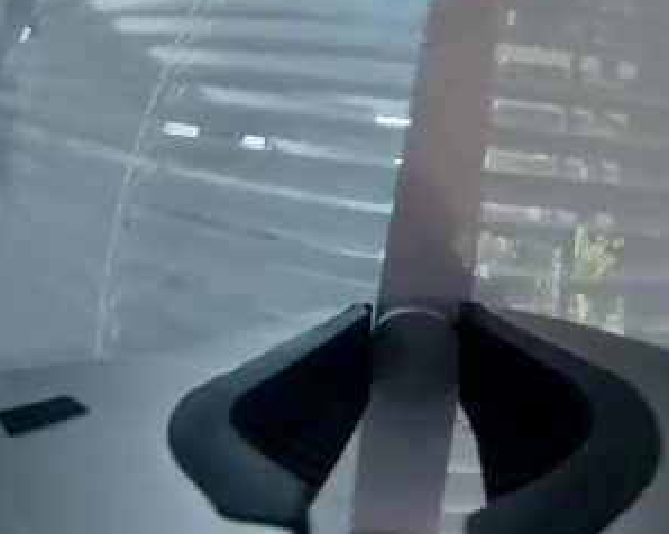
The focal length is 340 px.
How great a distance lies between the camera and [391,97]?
14.3 cm

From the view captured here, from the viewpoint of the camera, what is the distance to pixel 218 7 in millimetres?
170

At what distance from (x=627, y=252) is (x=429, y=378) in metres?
0.101

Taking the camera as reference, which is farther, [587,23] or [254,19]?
[254,19]

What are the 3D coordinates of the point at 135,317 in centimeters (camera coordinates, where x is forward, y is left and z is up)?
(19.0, 10.9, -3.2)

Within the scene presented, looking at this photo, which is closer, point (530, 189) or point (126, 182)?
point (530, 189)

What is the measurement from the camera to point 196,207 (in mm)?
175

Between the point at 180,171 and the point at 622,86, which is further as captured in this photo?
the point at 180,171

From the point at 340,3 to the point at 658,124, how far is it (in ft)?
0.599

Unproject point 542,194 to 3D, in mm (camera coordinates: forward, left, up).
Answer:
(127, -89, 27)

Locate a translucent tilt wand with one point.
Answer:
[432, 180]

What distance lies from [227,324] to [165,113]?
12.2 centimetres

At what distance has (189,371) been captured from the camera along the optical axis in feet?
0.612

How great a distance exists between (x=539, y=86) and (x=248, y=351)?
0.621 ft

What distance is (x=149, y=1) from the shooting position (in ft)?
0.612

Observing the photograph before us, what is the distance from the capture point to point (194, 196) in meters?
0.176

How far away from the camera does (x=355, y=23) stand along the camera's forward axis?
0.479ft

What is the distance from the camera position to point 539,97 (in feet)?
0.393
